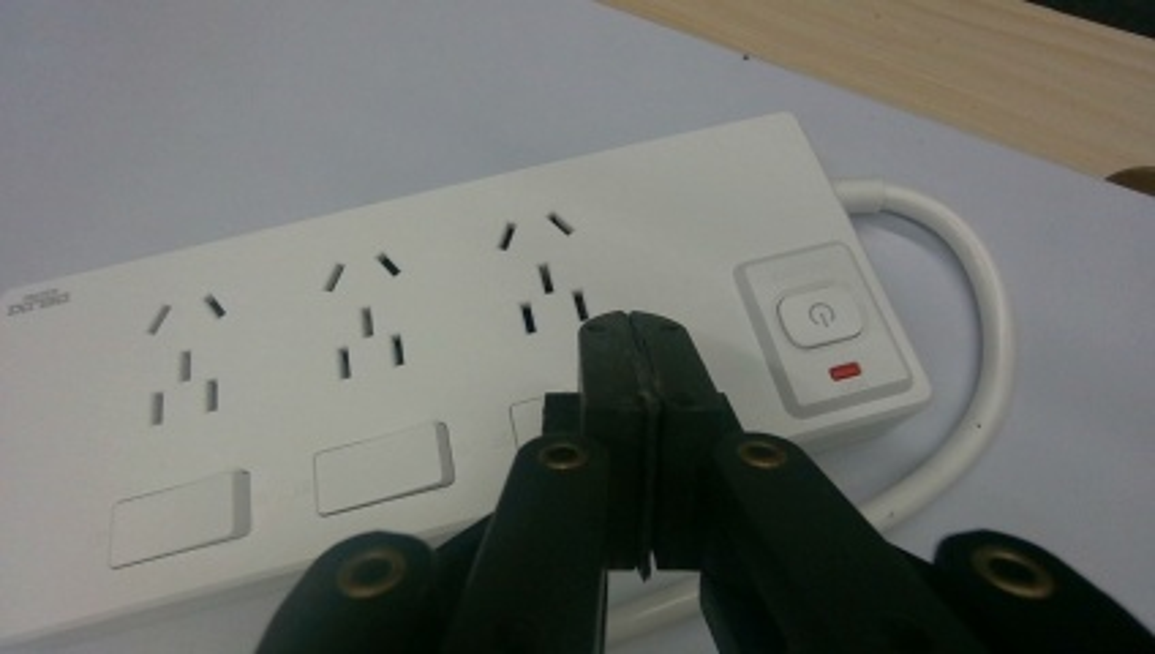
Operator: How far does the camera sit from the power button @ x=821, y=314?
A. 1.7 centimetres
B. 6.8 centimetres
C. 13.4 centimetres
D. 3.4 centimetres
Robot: C. 13.4 centimetres
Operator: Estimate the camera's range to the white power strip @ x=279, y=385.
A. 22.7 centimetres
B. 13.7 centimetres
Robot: B. 13.7 centimetres
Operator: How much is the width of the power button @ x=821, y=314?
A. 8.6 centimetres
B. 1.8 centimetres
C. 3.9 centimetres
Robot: B. 1.8 centimetres
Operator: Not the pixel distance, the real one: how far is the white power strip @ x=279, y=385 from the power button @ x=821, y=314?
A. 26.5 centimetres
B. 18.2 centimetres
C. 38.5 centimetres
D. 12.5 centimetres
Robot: D. 12.5 centimetres
